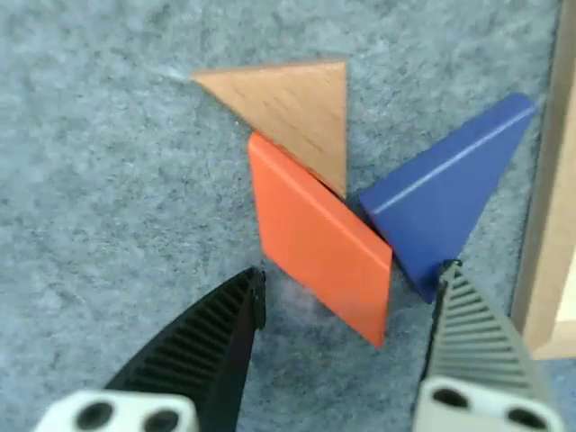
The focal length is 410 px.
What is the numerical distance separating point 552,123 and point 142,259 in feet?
0.377

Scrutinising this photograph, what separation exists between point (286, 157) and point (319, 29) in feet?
0.096

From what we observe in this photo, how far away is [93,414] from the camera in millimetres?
73

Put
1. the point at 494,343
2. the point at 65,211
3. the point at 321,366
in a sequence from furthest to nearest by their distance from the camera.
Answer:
1. the point at 321,366
2. the point at 65,211
3. the point at 494,343

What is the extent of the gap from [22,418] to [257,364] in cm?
10.1

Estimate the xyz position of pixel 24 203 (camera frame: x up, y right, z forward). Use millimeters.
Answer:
(4, -72, 111)

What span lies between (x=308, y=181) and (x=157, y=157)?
39mm

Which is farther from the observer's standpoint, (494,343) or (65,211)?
(65,211)

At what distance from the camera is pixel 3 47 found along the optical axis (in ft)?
0.301

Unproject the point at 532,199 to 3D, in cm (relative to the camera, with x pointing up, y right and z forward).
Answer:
(0.5, 6.7, 11.1)

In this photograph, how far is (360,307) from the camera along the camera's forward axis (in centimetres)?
11.4

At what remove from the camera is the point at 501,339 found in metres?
0.087

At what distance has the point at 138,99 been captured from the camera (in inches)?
3.85

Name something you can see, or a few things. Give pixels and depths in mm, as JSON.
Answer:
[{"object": "dark blue triangle", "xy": [450, 193], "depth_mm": 101}, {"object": "orange parallelogram", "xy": [319, 238], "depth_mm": 103}, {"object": "plain wooden triangle", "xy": [288, 108], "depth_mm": 92}]

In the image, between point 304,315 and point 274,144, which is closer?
point 274,144

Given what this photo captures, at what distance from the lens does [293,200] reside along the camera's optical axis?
0.098 m

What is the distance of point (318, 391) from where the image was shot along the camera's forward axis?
15.0cm

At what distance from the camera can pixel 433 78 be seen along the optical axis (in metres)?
0.096
